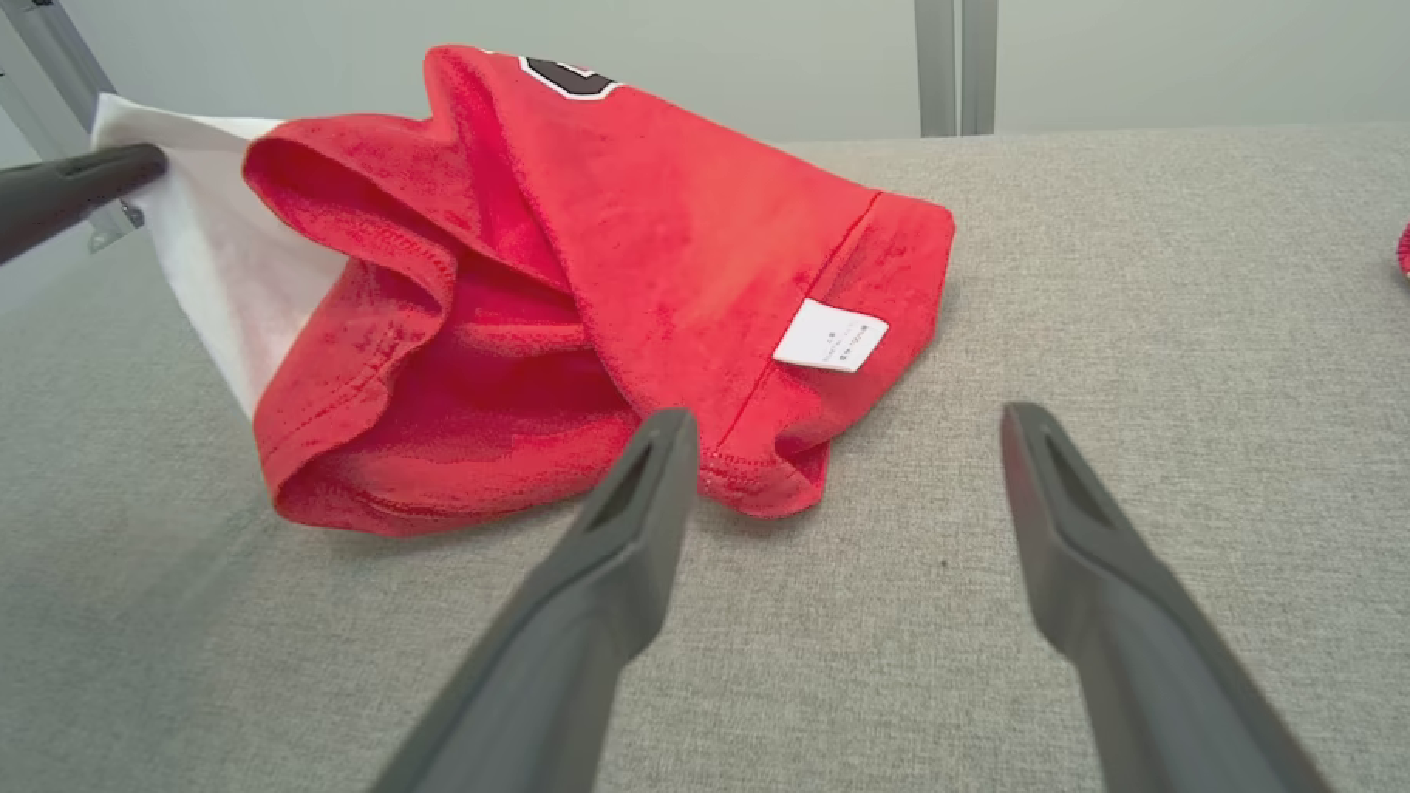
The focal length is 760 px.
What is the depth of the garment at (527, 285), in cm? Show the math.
Physical size ≈ 25.4 cm
Opposite edges: (180, 302), (947, 265)
Size in the image = √((947 - 180)² + (302 - 265)²) = 768 px
Depth = focal length · physical size / size in the image = 760 · 25.4 / 768 = 25.1 cm
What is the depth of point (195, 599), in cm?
25.6
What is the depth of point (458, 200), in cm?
24.9
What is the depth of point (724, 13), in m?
0.733
